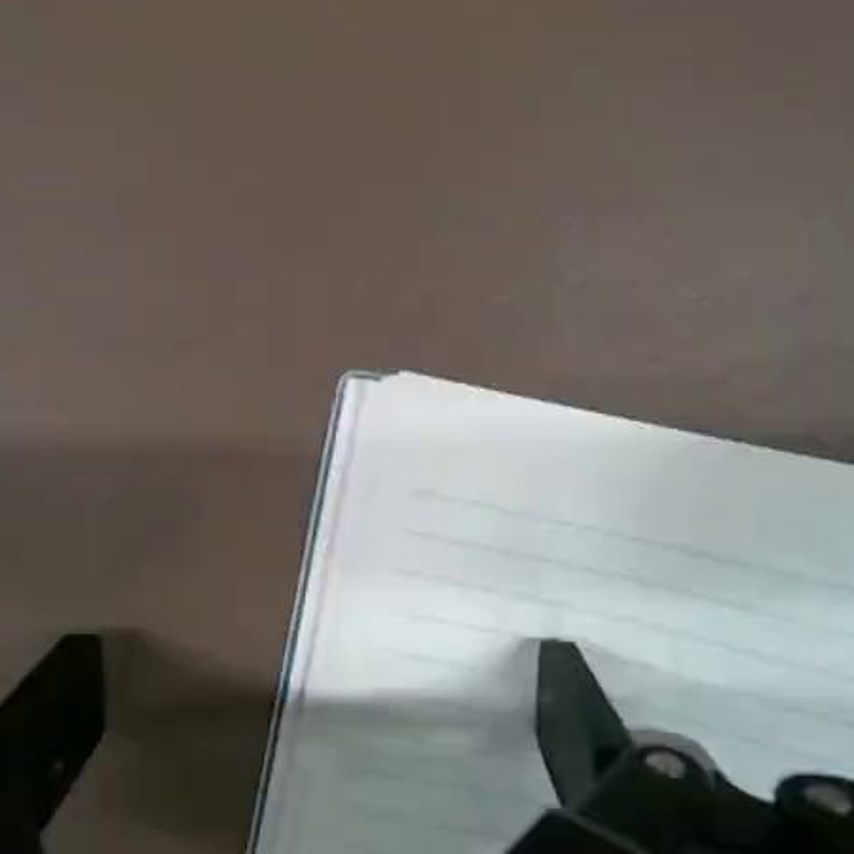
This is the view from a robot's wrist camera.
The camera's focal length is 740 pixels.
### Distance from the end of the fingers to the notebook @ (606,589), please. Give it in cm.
5.9 cm

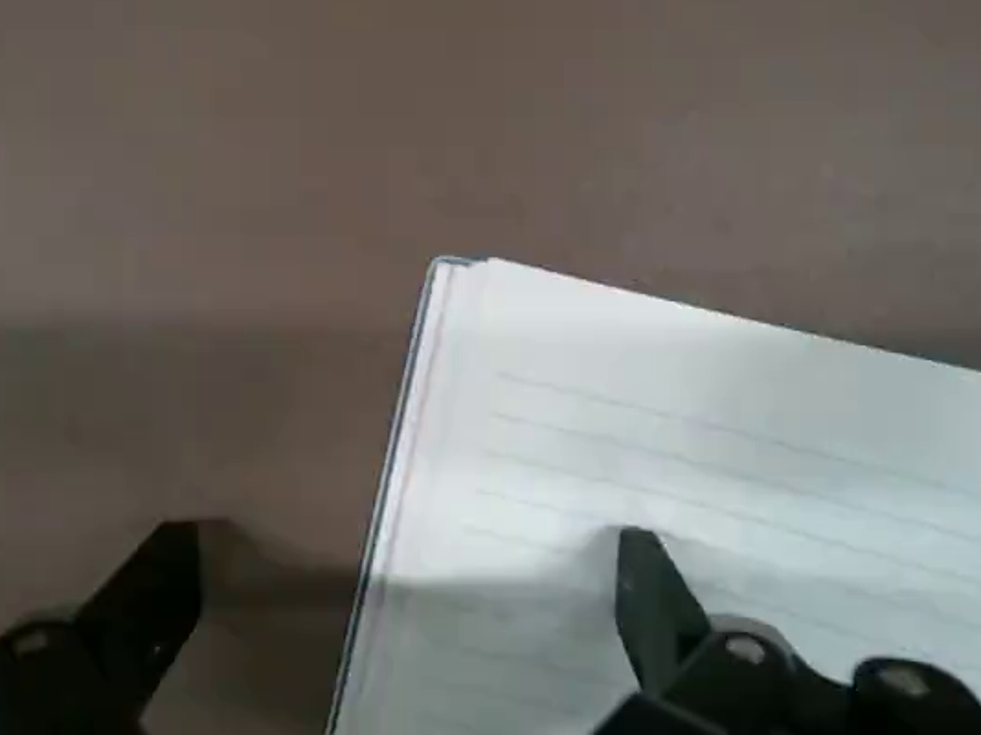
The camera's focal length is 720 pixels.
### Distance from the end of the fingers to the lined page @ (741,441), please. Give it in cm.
7.2 cm

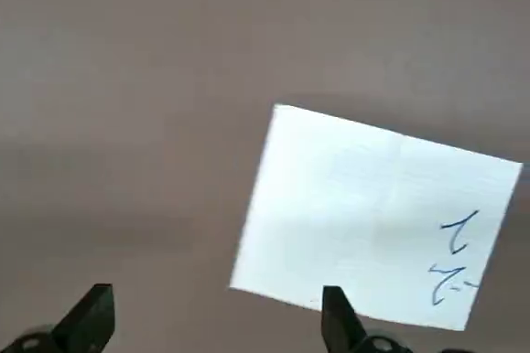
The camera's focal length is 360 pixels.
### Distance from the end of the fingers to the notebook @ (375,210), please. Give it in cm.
27.7 cm

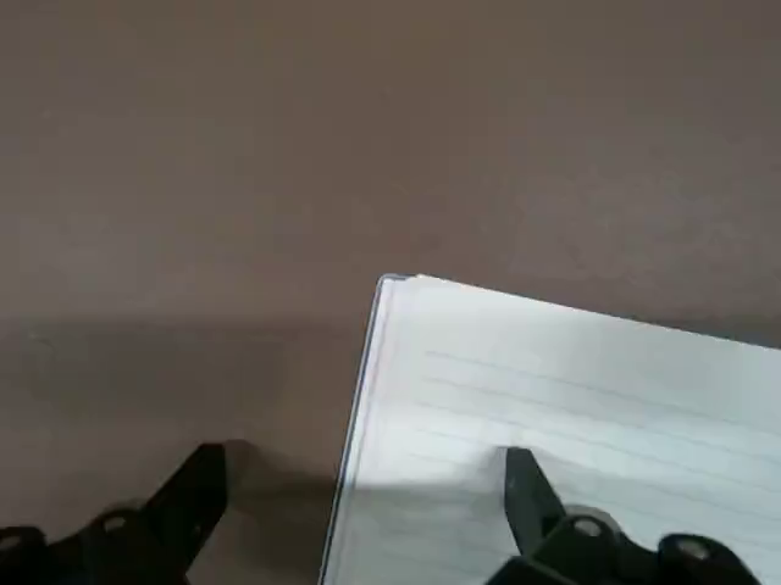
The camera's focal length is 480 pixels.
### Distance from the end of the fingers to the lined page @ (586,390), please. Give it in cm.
7.2 cm

